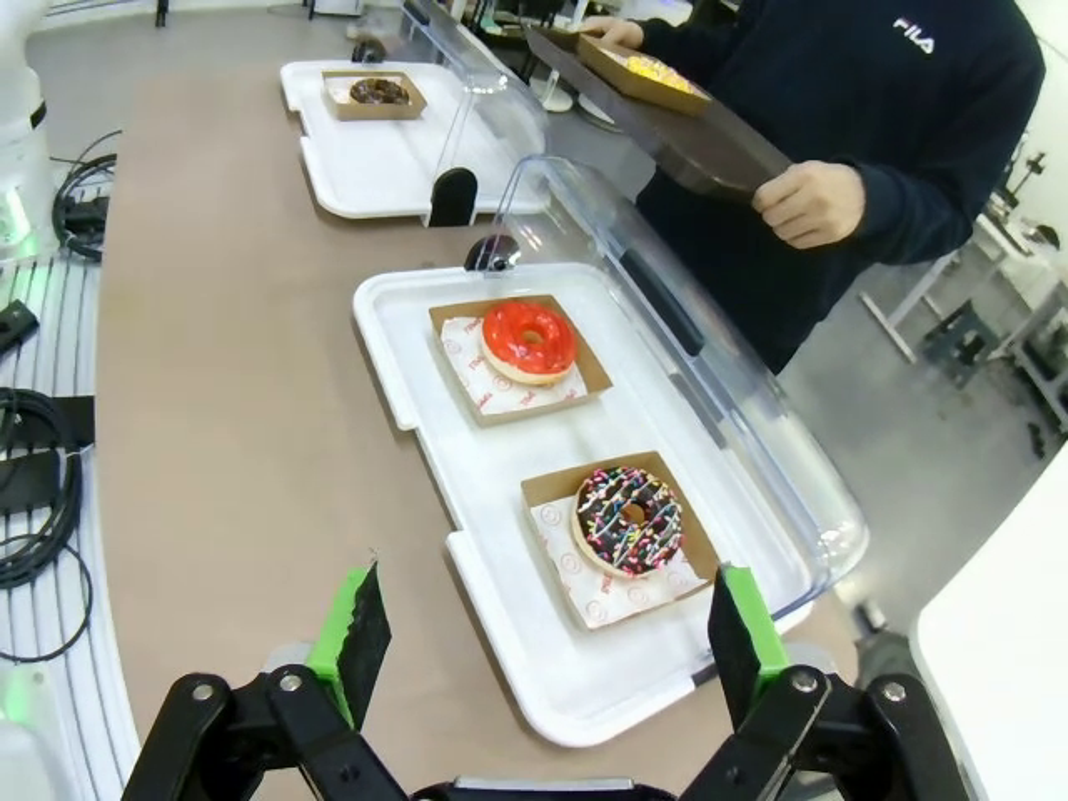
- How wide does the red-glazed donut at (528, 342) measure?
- 9.1 centimetres
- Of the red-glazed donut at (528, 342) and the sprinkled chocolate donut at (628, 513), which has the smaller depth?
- the sprinkled chocolate donut
